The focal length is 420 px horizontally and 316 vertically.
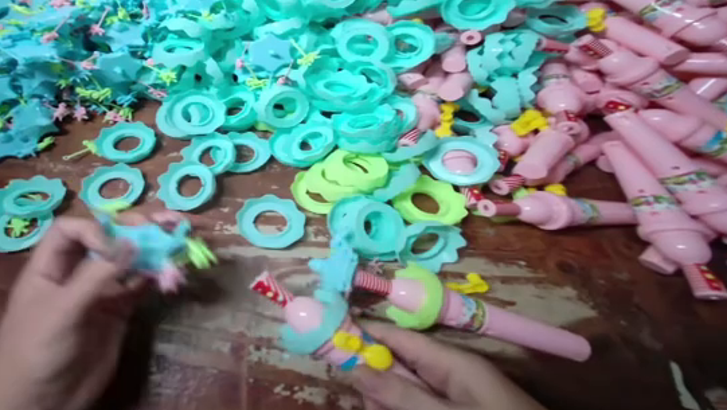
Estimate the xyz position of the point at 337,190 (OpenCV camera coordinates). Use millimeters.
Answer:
(-23, -17, 390)

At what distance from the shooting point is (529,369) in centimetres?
39.4

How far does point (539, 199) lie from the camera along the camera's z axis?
41.1 cm

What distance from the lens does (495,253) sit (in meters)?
0.435

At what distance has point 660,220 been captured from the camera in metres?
0.422

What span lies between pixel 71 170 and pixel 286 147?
216 mm

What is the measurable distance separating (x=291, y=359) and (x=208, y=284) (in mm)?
87

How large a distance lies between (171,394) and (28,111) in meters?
0.326

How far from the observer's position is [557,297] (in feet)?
1.416

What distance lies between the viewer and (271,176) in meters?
0.414

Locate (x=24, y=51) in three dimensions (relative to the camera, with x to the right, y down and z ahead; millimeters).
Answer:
(-270, -155, 260)

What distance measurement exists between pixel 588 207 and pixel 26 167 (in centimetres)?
50.7

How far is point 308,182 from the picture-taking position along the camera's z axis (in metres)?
0.401

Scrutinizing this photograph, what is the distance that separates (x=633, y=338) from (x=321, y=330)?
0.253 meters

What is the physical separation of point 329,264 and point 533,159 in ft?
0.671

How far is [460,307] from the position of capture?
1.202 ft

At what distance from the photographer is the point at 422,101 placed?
424mm

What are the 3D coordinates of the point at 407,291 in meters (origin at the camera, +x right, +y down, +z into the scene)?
(0.025, 0.075, 0.361)
